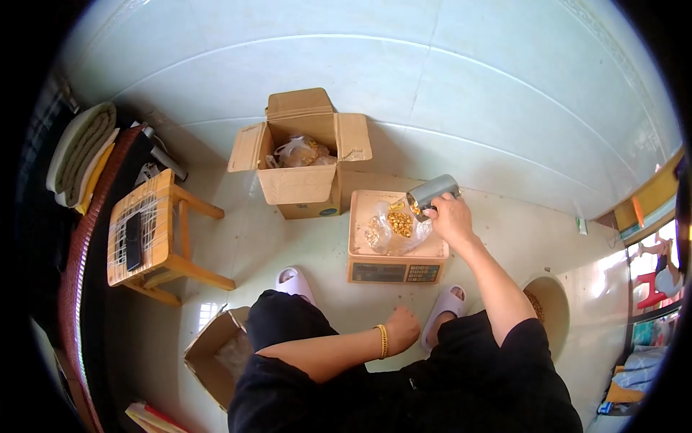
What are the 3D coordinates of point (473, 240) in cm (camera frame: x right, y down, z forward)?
(21.4, 3.2, 35.5)

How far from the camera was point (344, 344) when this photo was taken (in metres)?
0.284

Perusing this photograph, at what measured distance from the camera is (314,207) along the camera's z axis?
0.768m

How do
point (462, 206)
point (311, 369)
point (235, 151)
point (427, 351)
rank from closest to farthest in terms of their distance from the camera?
point (311, 369)
point (462, 206)
point (235, 151)
point (427, 351)

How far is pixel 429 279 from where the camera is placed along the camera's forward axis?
737mm

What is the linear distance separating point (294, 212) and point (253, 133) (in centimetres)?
32.1

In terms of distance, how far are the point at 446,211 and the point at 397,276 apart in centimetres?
38.8

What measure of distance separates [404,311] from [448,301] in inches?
14.71

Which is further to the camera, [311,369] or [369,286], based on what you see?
[369,286]

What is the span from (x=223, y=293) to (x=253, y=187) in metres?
0.457

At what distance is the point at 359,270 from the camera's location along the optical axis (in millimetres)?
731

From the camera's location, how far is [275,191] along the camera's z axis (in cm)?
55.0

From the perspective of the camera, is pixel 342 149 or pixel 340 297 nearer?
pixel 342 149

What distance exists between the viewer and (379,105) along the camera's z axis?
588 millimetres

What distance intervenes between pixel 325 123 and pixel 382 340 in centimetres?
60.7

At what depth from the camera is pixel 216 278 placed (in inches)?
25.33

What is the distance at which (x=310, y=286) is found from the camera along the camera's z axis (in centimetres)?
75.2

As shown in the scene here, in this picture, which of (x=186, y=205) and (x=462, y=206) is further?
(x=186, y=205)

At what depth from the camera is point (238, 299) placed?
2.368 ft

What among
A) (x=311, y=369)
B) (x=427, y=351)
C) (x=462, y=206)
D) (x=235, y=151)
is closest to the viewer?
(x=311, y=369)

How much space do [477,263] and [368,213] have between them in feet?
1.441

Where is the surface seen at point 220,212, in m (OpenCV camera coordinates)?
(-0.538, -0.041, 0.789)

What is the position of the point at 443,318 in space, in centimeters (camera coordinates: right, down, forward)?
(30.8, 32.7, 66.4)
